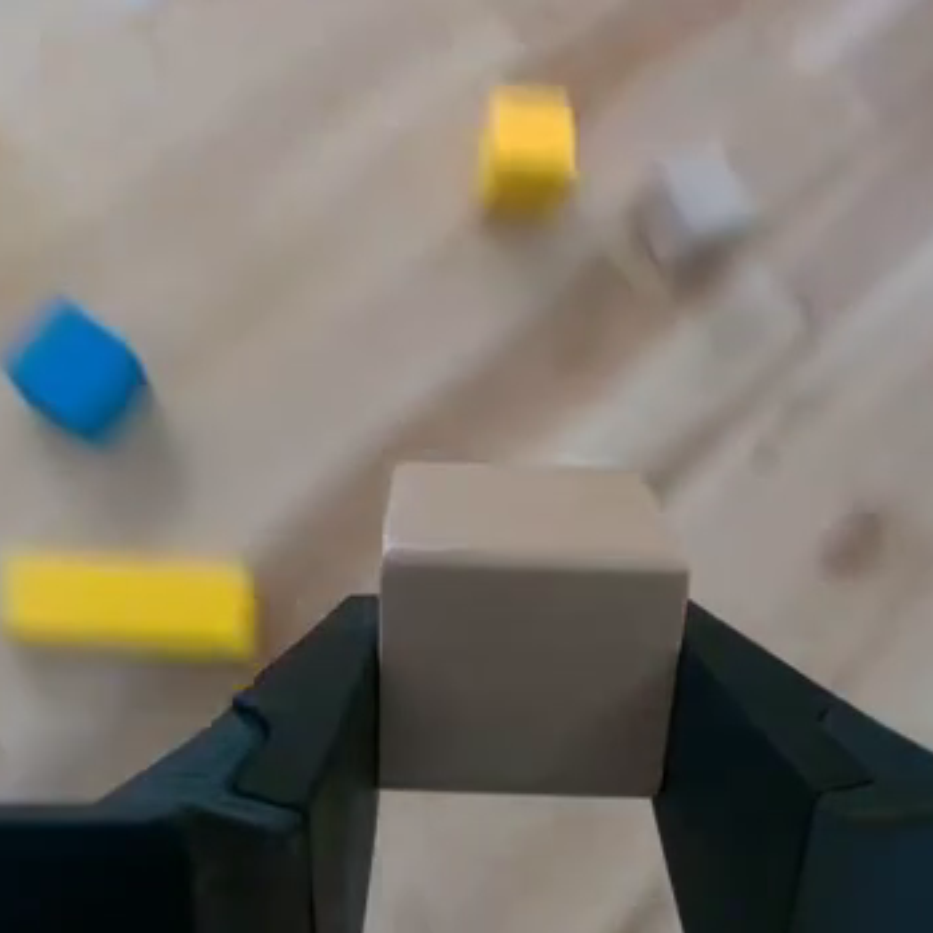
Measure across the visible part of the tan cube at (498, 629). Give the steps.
Physical span ≈ 3.1 cm
Edges: (381, 626), (683, 636)
Span in pixels = sqrt((683 - 381)^2 + (636 - 626)^2) = 302 px
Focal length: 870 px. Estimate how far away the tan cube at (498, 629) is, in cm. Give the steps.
Distance from the camera = focal length * physical span / span in pixels = 870 * 3.1 / 302 = 8.9 cm
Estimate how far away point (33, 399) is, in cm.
26.9
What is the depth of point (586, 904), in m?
0.286
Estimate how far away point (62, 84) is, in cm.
31.9
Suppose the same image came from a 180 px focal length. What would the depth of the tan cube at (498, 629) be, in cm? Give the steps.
Distance from the camera = focal length * physical span / span in pixels = 180 * 3.1 / 302 = 1.8 cm
